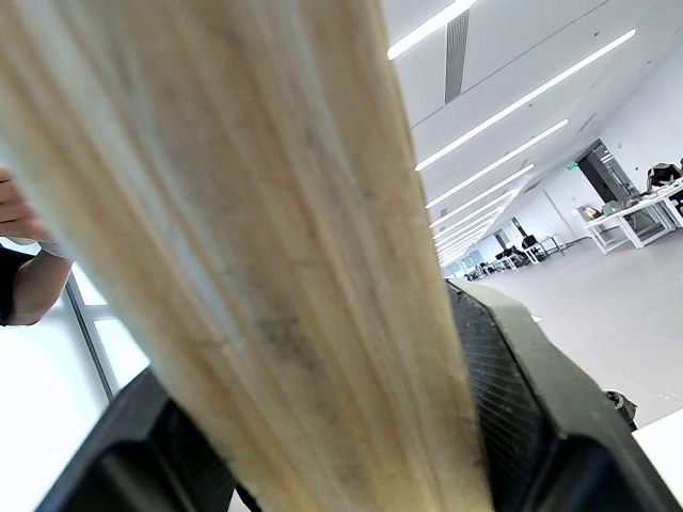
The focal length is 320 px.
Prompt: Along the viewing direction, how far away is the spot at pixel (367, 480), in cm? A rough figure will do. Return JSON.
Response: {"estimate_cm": 6}

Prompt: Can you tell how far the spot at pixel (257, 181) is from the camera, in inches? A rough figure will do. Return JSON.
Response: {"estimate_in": 2}

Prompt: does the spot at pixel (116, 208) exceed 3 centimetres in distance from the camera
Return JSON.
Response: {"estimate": true}

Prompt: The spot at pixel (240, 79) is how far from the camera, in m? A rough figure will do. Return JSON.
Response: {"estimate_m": 0.04}

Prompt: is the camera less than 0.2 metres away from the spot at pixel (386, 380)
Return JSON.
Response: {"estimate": true}

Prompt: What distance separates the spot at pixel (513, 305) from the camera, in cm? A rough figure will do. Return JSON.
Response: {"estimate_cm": 6}

